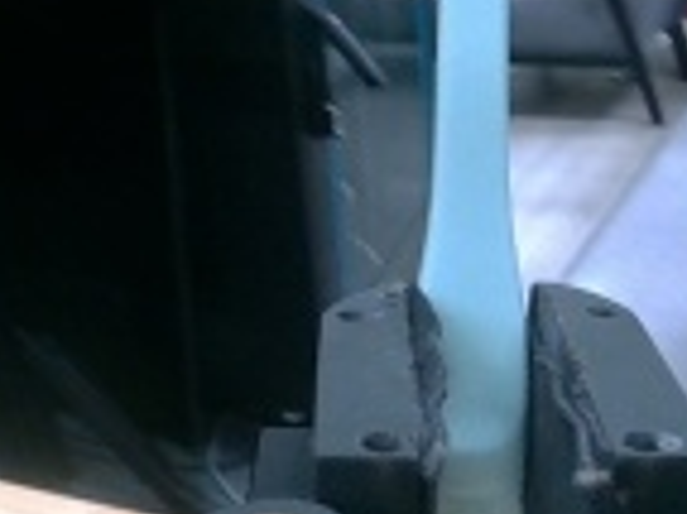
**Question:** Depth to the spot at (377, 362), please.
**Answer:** Approximately 8.8 cm.

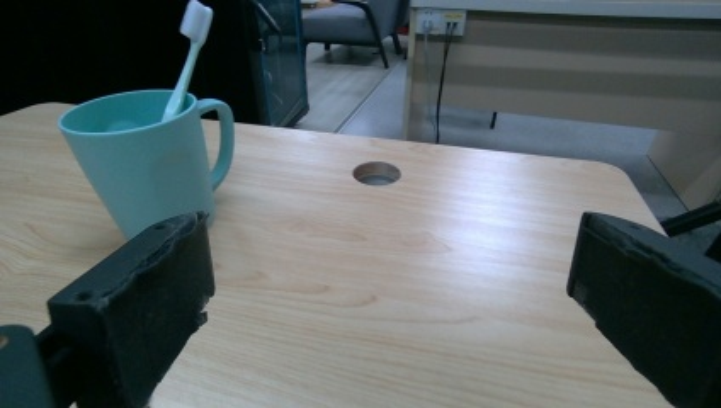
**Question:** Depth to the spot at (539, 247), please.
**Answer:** Approximately 28.7 cm.

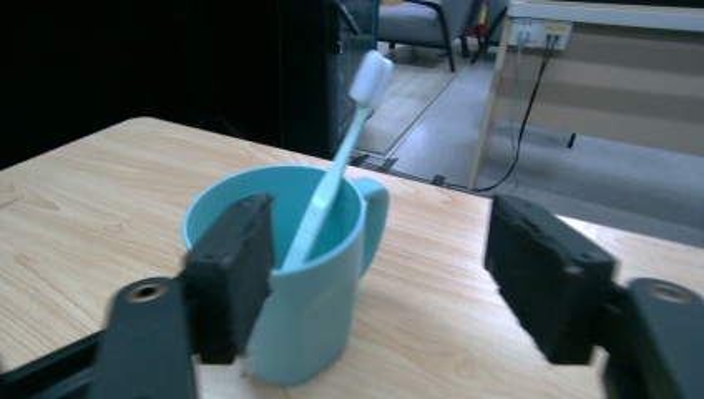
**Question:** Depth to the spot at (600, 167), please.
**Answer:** Approximately 170.8 cm.

